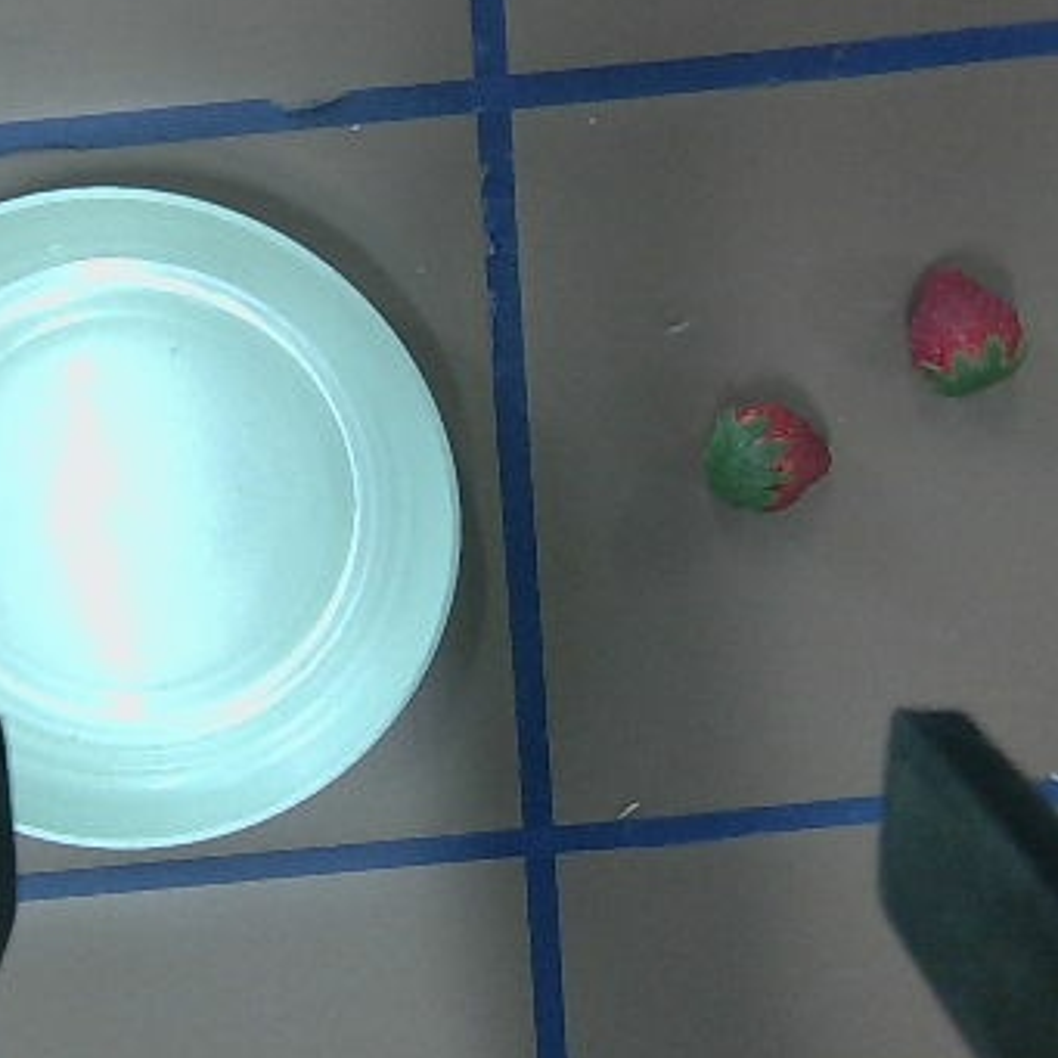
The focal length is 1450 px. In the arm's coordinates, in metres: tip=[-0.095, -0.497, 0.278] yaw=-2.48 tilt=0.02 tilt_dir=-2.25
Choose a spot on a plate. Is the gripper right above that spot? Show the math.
Plate: pixel (113, 476)
Where the gripper would land: (381, 350)
Gap right in the picture ~ -0.080 m
Gap up in the picture ~ -0.041 m
Picture right, in the arm's axes = (cos(yaw), sin(yaw)) = (cos(-2.48), sin(-2.48)) = (-0.789, -0.614)
Picture up, in the arm's axes = (-sin(yaw), cos(yaw)) = (0.614, -0.789)
Move = gap right * picture right + gap up * picture up = -0.080 * (-0.789, -0.614) + (-0.041) * (0.614, -0.789) = (0.038, 0.081) m
Goal = tip + move = (-0.095, -0.497) + (0.038, 0.081) = (-0.057, -0.416) m
Length of the move = sqrt(0.038**2 + 0.081**2) = 0.089 m
Lined up (within 0.02 m)? 0.089 >= 0.02, so no
